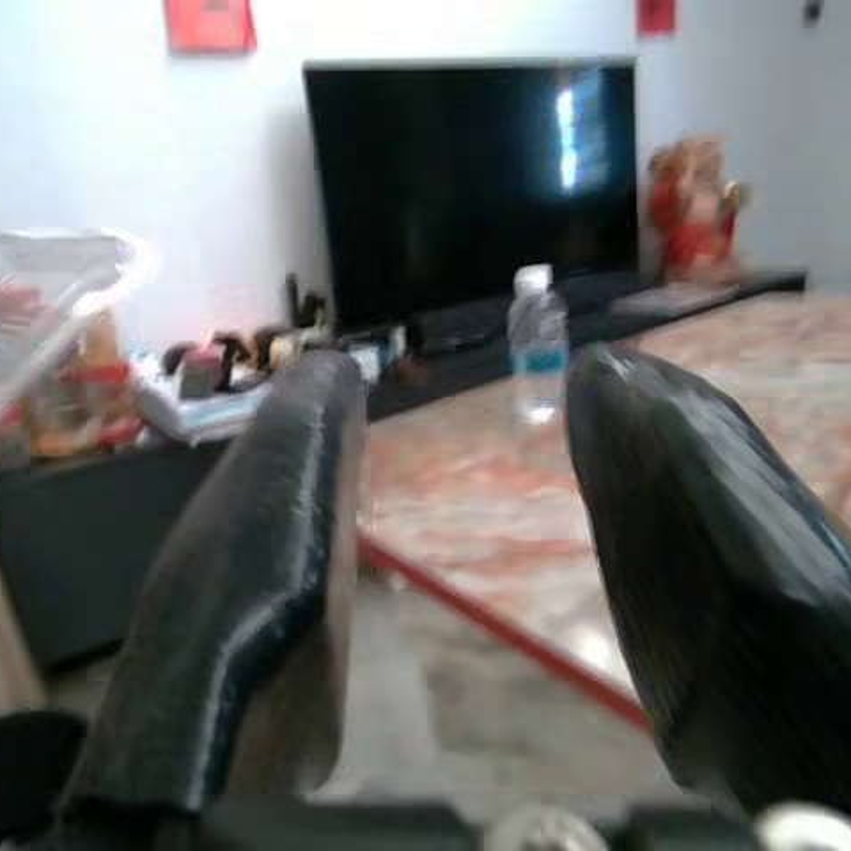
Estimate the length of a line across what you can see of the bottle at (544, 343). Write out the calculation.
True size ~ 6.1 cm
Edges: (509, 347), (566, 342)
Size in the image = sqrt((566 - 509)**2 + (347 - 342)**2) = 57 px
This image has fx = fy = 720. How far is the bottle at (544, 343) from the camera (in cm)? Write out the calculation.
Depth = focal length * true size / size in the image = 720 * 6.1 / 57 = 77.1 cm
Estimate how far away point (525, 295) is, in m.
0.769
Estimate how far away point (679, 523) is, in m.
0.067
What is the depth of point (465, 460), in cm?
62.9
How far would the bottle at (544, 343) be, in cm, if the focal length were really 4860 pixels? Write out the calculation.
Depth = focal length * true size / size in the image = 4860 * 6.1 / 57 = 520.1 cm
